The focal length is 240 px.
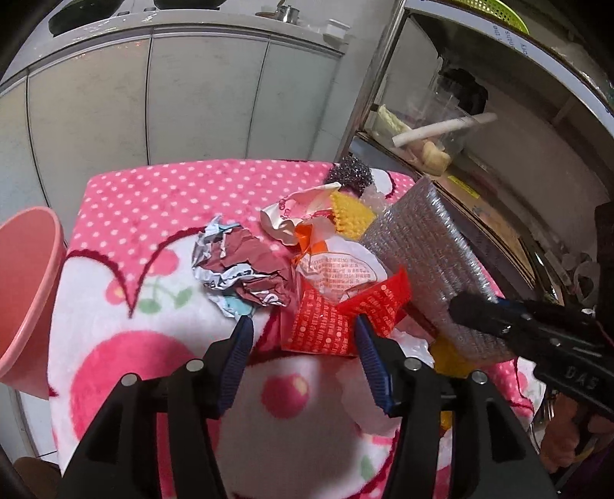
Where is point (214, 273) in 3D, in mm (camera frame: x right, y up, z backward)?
(-55, -8, -136)

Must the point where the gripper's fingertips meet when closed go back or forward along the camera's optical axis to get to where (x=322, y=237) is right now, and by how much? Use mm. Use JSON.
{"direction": "forward", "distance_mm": 22}

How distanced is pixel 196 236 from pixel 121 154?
0.647 metres

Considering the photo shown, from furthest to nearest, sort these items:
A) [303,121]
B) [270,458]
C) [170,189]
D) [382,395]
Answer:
[303,121], [170,189], [270,458], [382,395]

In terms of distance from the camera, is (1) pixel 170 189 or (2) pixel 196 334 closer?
(2) pixel 196 334

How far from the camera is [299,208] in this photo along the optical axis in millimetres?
215

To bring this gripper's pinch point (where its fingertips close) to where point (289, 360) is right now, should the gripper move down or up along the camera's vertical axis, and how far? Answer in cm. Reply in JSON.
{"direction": "down", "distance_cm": 3.2}

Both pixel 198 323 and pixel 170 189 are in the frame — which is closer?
pixel 198 323

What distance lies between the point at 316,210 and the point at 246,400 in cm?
17.5

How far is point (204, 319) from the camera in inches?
5.93

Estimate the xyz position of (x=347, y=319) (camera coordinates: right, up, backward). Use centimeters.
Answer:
(2.2, -3.0, -11.8)

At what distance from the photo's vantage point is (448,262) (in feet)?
0.387

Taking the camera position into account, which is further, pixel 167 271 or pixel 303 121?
pixel 303 121

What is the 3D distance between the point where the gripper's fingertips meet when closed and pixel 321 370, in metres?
0.046

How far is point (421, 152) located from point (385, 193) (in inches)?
7.70

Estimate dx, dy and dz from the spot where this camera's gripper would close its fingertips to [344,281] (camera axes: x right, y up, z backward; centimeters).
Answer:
(2.2, 2.3, -0.2)

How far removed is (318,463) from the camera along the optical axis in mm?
104

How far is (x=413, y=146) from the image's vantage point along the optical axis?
0.431 meters

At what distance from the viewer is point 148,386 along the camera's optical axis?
6.5cm

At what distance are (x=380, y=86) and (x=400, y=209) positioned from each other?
1.421ft

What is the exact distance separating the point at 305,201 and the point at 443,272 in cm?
13.9

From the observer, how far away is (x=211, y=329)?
14.7cm

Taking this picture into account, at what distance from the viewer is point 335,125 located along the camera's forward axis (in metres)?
0.948

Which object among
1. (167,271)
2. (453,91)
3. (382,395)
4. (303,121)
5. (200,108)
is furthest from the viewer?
(303,121)

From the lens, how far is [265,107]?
76.0cm

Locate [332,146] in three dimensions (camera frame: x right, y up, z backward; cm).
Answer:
(12.8, 53.2, -101.5)

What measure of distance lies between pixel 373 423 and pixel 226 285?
123 mm
